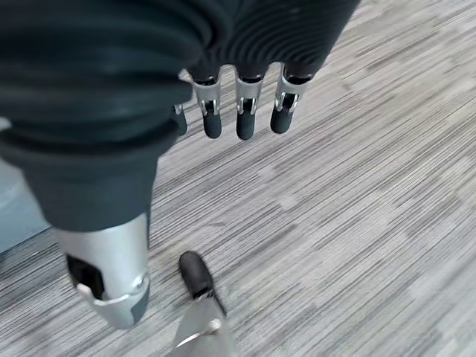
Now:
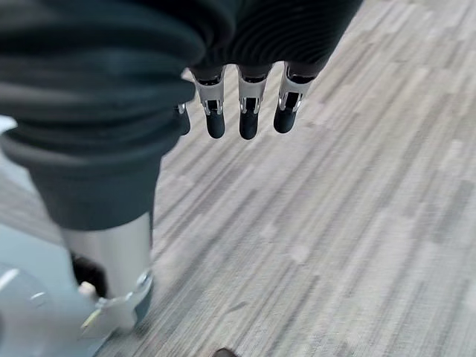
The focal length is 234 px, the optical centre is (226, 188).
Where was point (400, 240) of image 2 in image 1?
[379, 221]
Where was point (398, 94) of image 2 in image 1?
[440, 94]
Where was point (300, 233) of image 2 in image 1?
[297, 184]
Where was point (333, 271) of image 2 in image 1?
[312, 226]
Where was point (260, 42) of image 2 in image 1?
on the gripper
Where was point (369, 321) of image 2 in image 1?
[324, 274]
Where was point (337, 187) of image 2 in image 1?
[347, 157]
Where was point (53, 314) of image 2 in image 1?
hidden
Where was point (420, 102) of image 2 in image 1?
[455, 110]
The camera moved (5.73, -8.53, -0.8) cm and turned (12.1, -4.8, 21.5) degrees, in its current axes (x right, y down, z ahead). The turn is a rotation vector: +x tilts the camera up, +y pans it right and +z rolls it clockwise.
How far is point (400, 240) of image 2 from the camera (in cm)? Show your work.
Same point in image 1: (379, 221)
Lens distortion: small
Corrected for the turn = (379, 221) rotated by (-12.1, 4.8, -21.5) degrees = (424, 207)
Disparity in y = 207 - 240 = -33 px
Pixels from centre = 207 - 188 = 19 px
Depth = (focal length · move down - pixels from centre · move ahead) / disparity = (234 · (-8.53) - 19 · (-0.8)) / (-33) = (-1996.02 - (-15.2)) / (-33) = -1980.82 / (-33) = 60.0 cm
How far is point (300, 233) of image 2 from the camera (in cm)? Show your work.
Same point in image 1: (297, 184)
Lens distortion: small
Corrected for the turn = (297, 184) rotated by (-12.1, 4.8, -21.5) degrees = (322, 203)
Disparity in y = 203 - 233 = -30 px
Pixels from centre = 203 - 188 = 15 px
Depth = (focal length · move down - pixels from centre · move ahead) / disparity = (234 · (-8.53) - 15 · (-0.8)) / (-30) = (-1996.02 - (-12)) / (-30) = -1984.02 / (-30) = 66.1 cm
